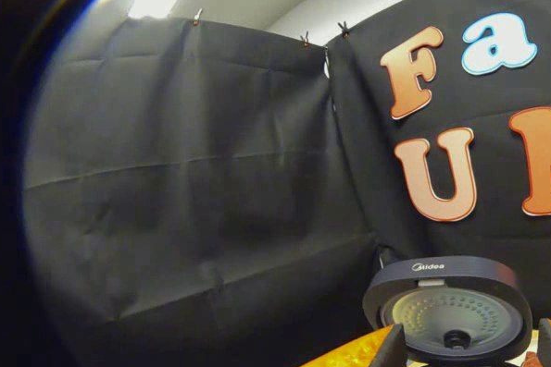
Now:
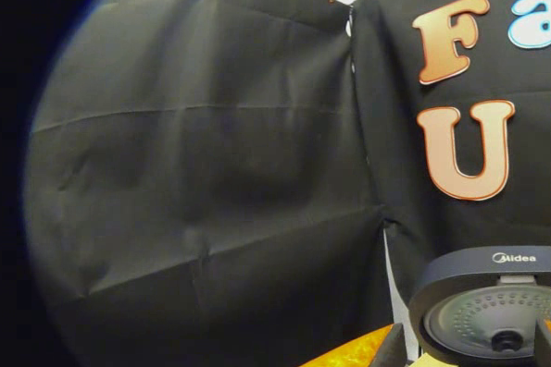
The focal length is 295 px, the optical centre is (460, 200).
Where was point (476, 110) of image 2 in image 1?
[441, 139]
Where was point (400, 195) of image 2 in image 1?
[390, 222]
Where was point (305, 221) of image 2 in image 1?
[305, 251]
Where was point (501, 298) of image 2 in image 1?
[432, 300]
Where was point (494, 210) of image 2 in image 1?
[470, 228]
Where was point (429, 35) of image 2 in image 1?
[394, 72]
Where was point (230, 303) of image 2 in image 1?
[244, 324]
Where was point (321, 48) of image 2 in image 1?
[303, 93]
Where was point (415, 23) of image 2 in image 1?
[382, 61]
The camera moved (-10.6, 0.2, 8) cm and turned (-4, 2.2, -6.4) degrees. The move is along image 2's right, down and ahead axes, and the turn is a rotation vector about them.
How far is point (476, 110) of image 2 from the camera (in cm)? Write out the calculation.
Same point in image 1: (441, 139)
Lens distortion: too large to triangulate
Estimated depth ≈ 79.6 cm
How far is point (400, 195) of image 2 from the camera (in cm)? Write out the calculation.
Same point in image 1: (390, 222)
Lens distortion: small
Without the rotation = (390, 222) rotated by (4, -2.2, 6.4) degrees = (377, 193)
Shift in x = 377 − 400 = -23 px
Pixels from centre = 377 − 460 = -83 px
Depth = (focal length × move right − pixels from centre × move ahead) / shift = (295 × (-10.6) − (-83) × 8) / (-23) = (-3127 − (-664)) / (-23) = -2463 / (-23) = 107.1 cm
